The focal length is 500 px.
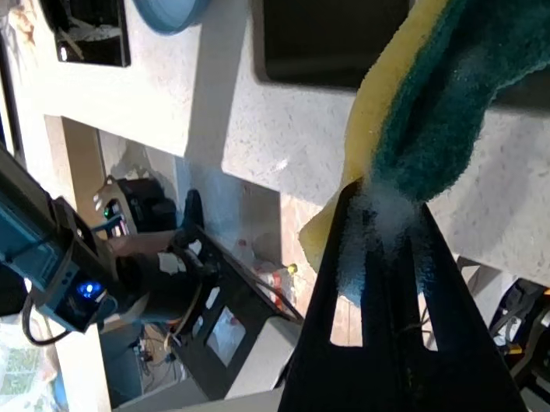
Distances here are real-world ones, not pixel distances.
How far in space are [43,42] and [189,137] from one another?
21.80 inches

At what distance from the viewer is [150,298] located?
607mm

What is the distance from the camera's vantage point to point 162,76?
636 millimetres

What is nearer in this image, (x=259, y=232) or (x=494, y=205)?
(x=494, y=205)

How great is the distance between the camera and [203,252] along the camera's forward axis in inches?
26.49

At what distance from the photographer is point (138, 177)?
3067mm

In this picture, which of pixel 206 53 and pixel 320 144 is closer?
pixel 320 144

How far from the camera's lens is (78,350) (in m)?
1.438

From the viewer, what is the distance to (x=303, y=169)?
0.448 meters

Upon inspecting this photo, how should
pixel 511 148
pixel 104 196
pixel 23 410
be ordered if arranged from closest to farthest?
pixel 511 148 < pixel 23 410 < pixel 104 196

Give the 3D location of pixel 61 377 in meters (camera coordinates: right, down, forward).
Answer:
(-0.661, 0.537, 1.627)

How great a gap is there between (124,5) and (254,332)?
0.455 m

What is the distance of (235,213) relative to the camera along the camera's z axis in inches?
91.01

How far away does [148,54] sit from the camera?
655 millimetres

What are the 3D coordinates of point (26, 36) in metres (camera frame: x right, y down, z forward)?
(-0.497, -0.340, 1.077)

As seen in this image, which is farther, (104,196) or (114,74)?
(104,196)

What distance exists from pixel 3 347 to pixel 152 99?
1.180 metres

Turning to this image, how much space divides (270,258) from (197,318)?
1.505 meters

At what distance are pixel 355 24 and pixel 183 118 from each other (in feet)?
0.750

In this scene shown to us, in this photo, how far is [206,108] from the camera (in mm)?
565

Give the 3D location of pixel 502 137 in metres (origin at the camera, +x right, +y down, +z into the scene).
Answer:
(0.136, -0.041, 0.286)

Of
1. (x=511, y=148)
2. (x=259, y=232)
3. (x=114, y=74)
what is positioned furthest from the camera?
(x=259, y=232)

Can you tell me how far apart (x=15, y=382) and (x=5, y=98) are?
82.0cm
